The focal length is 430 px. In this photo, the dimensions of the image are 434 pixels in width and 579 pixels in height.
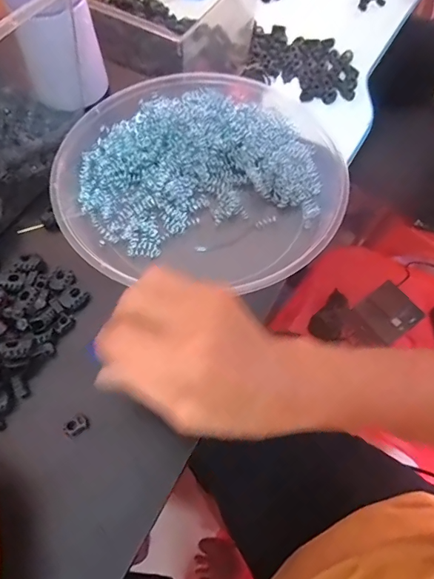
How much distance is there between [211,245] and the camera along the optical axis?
1.222 ft

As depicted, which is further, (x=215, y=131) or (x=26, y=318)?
(x=215, y=131)

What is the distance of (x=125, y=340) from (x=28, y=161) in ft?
0.75

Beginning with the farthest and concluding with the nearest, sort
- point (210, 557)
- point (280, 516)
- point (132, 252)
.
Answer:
point (210, 557), point (280, 516), point (132, 252)

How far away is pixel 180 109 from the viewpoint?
39.0 cm

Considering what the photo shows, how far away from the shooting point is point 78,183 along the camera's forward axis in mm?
369

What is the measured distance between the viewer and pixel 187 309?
225 millimetres

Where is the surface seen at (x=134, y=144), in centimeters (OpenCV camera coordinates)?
(-7.4, -13.1, 38.3)

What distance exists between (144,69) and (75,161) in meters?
0.23

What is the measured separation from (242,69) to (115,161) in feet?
1.03

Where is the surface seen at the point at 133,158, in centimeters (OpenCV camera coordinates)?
(-7.5, -11.7, 38.1)

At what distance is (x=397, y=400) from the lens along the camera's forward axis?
28.0 centimetres

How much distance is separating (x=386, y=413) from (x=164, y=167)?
0.27 metres

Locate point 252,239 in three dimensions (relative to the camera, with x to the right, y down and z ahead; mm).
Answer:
(31, -43, 368)

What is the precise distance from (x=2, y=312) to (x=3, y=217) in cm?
8.4

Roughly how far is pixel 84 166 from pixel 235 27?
0.45 metres

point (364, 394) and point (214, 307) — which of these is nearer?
point (214, 307)

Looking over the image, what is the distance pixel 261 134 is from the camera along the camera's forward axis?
38.2cm

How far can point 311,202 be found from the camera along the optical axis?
0.37 metres

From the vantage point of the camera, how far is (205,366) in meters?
0.21

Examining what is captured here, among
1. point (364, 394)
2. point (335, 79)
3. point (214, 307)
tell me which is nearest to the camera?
point (214, 307)

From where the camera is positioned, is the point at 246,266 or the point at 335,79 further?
the point at 335,79

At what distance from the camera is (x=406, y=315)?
1.939ft
